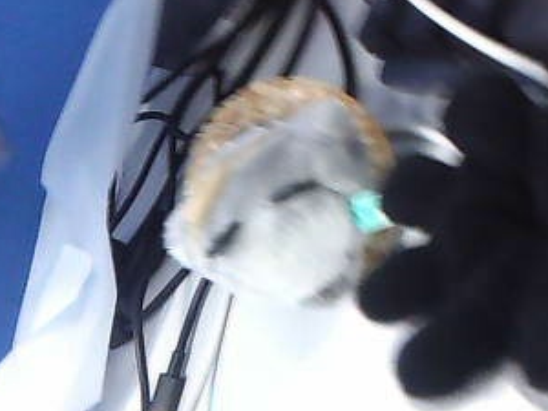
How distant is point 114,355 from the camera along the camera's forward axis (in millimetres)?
423

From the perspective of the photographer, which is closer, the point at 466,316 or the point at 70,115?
the point at 466,316

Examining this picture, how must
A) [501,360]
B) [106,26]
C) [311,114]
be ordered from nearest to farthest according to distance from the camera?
[501,360], [311,114], [106,26]

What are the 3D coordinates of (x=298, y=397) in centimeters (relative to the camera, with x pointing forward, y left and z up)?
(29.3, -0.9, -6.7)

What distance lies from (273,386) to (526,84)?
0.155 m

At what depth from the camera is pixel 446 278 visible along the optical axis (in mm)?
163

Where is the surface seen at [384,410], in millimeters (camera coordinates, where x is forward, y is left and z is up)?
(254, -34, -62)

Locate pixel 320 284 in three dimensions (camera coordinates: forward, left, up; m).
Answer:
(0.251, -0.014, -0.024)

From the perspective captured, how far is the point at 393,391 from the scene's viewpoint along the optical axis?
0.829ft

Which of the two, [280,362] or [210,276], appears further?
[280,362]

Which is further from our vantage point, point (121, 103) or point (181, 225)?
point (121, 103)

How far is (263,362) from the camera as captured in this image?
1.040 feet

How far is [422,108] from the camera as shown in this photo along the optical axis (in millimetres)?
273

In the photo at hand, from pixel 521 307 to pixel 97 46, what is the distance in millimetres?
327

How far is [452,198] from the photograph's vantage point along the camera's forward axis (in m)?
0.177

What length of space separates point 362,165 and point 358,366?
0.225 feet

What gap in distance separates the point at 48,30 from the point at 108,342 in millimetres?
177

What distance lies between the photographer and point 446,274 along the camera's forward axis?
164 mm

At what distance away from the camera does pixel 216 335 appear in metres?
0.352

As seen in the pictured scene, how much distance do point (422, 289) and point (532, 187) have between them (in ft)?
0.102

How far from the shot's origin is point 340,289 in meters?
0.260

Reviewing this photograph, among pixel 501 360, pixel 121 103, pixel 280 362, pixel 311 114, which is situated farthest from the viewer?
pixel 121 103

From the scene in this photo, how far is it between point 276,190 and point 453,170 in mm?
66
